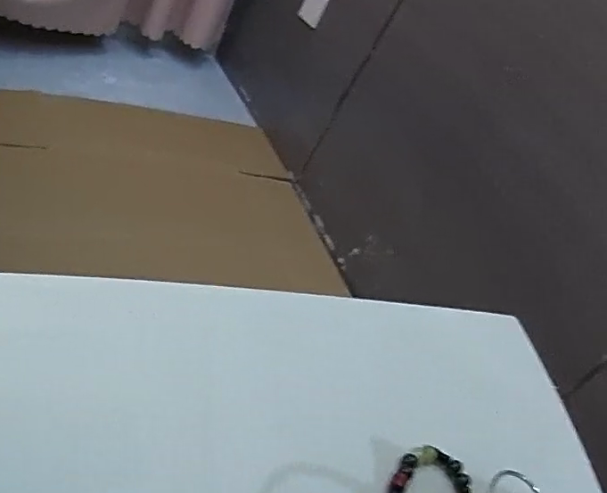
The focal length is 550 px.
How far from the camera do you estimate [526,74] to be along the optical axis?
2.572ft

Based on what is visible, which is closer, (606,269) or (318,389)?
(318,389)

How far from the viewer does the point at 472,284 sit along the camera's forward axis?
33.10 inches

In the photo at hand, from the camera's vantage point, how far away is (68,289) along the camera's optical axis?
209 mm

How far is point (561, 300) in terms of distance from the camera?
70.5 cm

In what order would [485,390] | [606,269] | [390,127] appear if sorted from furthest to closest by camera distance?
1. [390,127]
2. [606,269]
3. [485,390]

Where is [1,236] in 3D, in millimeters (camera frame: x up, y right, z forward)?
(35, -470, 782)

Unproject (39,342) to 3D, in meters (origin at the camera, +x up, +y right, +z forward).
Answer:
(-0.033, -0.097, 0.184)

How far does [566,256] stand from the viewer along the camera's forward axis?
0.709 metres

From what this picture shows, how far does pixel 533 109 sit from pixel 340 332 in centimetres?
66.1

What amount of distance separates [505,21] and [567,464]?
747 millimetres

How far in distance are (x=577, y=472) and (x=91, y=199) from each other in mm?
878

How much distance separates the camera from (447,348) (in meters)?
0.308

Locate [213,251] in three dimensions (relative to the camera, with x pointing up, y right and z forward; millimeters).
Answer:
(-9, -160, 979)

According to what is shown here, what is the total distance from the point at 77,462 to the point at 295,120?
120.2 cm

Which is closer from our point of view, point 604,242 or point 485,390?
point 485,390

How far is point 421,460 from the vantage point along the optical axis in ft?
0.765

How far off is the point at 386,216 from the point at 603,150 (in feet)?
1.472

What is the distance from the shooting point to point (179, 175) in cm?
111.2

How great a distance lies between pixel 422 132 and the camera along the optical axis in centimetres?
96.3

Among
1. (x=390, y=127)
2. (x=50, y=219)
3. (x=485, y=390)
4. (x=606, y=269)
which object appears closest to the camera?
(x=485, y=390)

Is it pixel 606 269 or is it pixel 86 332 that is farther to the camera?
pixel 606 269

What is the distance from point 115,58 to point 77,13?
0.189 meters
